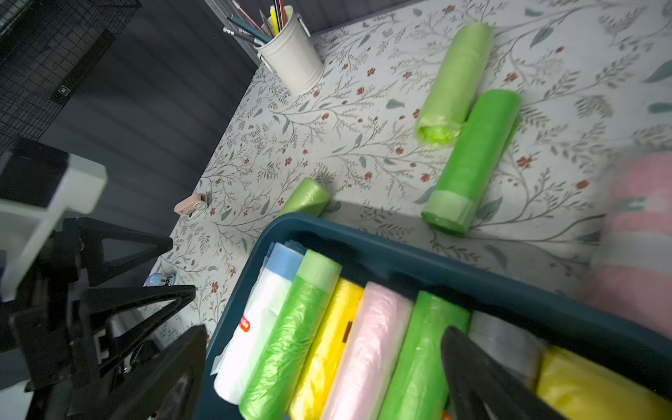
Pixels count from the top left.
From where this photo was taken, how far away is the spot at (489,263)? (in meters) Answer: 0.228m.
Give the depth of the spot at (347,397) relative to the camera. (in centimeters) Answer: 19.7cm.
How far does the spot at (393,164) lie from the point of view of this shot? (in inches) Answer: 12.9in.
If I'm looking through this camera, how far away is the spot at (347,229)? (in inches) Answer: 9.4in.
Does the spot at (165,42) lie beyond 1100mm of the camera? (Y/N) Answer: N.
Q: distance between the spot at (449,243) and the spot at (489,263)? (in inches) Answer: 1.5in.
